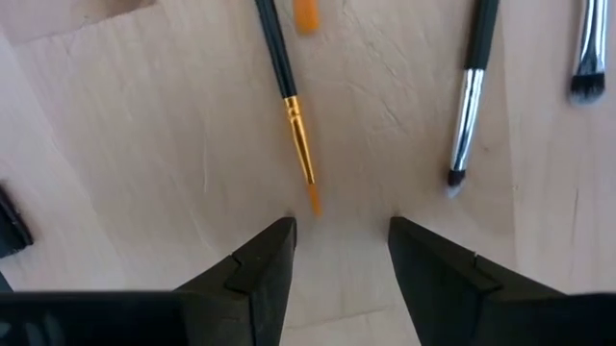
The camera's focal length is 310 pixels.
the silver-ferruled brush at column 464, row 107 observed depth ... 3.5 inches.
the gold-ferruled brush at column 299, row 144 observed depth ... 3.6 inches.
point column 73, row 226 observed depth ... 3.8 inches.
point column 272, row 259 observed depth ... 2.9 inches.
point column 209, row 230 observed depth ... 3.9 inches.
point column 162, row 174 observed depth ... 3.7 inches.
